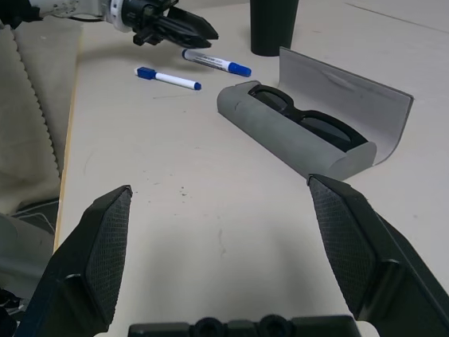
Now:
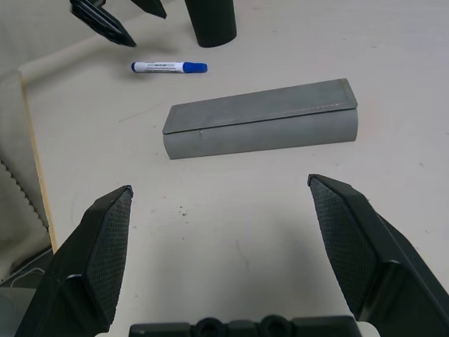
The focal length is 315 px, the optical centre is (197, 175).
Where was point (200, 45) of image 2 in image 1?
[252, 50]
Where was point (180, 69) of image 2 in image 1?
[225, 67]
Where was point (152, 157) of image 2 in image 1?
[174, 137]
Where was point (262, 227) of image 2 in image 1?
[249, 225]
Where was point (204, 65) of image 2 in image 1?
[249, 70]
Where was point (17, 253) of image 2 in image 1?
[27, 195]
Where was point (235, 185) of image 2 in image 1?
[239, 183]
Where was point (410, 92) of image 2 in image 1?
[432, 150]
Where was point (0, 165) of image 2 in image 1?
[38, 110]
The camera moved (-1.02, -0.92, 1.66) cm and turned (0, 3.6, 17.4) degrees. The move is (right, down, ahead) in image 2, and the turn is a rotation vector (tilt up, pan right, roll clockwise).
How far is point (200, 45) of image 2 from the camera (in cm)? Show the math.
Match in image 1: (252, 50)
Lens distortion: small
With the camera's turn undone = (252, 50) rotated by (0, -3.6, -17.4) degrees = (193, 43)
Parallax in x = 193 − 200 = -7 px, too small to triangulate
Depth ≈ 44.0 cm
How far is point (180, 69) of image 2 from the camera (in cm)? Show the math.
Match in image 1: (225, 67)
Lens distortion: small
With the camera's turn undone = (225, 67) rotated by (0, -3.6, -17.4) degrees = (172, 67)
Parallax in x = 172 − 180 = -8 px, too small to triangulate
Depth ≈ 38.7 cm
